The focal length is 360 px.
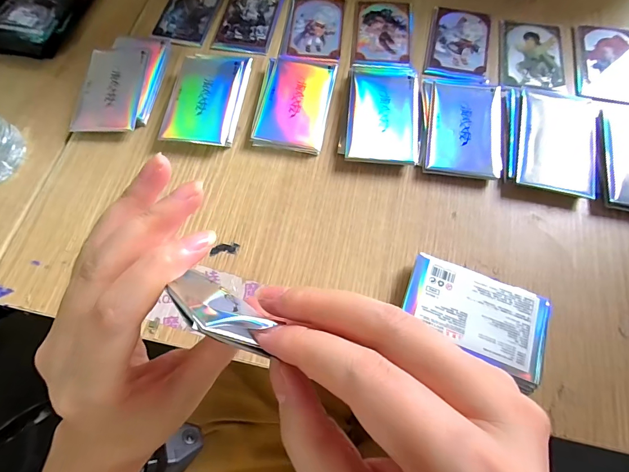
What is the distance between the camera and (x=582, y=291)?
26.7 centimetres

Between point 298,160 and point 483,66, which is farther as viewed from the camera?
point 483,66

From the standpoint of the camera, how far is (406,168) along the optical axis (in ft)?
1.009

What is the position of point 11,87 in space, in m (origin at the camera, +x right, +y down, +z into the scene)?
(-0.309, -0.151, 0.358)

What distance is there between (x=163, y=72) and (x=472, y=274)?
1.094ft

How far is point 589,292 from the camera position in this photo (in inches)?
10.52

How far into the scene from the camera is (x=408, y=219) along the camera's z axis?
0.950ft

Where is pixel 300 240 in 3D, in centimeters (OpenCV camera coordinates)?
(-1.1, 0.3, 28.3)

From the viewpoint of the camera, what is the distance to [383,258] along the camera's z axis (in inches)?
10.90

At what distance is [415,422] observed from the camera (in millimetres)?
94

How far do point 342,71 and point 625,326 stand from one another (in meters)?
0.313

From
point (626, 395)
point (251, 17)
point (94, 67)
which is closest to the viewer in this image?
point (626, 395)

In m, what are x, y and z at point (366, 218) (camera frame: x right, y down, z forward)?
(0.042, -0.014, 0.291)

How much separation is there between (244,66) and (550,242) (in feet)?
1.010

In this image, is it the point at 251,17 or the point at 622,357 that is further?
the point at 251,17

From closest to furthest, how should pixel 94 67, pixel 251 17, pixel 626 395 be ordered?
pixel 626 395, pixel 94 67, pixel 251 17

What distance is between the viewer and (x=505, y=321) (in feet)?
0.812

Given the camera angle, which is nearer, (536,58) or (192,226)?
(192,226)

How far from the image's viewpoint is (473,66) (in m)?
0.349

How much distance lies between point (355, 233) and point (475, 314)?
0.104m

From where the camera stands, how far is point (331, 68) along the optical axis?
0.340 metres

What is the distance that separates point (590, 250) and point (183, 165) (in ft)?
1.107

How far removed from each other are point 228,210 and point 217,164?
0.156 ft
